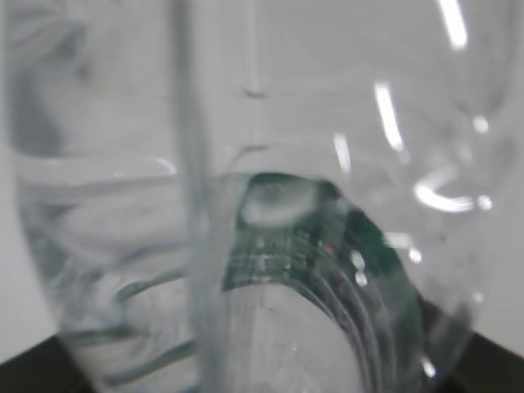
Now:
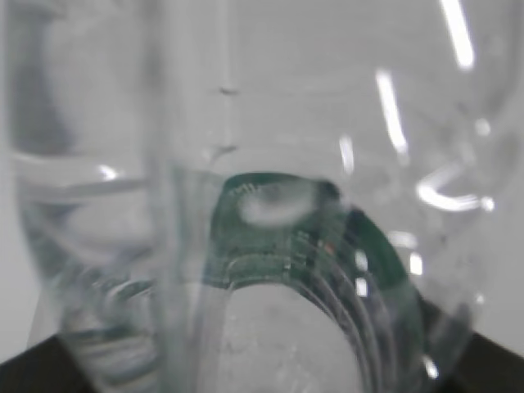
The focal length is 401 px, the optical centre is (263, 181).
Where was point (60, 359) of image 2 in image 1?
on the gripper
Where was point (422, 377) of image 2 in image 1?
on the gripper
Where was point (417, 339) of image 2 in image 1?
on the gripper
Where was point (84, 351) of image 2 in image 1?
on the gripper
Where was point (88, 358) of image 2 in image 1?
on the gripper
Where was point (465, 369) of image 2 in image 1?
on the gripper
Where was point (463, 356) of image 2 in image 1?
on the gripper
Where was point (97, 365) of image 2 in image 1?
on the gripper
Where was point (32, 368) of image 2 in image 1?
on the gripper
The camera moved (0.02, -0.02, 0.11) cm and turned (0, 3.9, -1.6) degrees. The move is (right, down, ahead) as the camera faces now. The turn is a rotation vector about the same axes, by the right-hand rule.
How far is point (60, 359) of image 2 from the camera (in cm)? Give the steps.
In image 1: it moves with the camera, so can't triangulate
Depth ≈ 6.8 cm
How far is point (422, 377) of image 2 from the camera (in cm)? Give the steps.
In image 1: it moves with the camera, so can't triangulate
Depth ≈ 7.4 cm
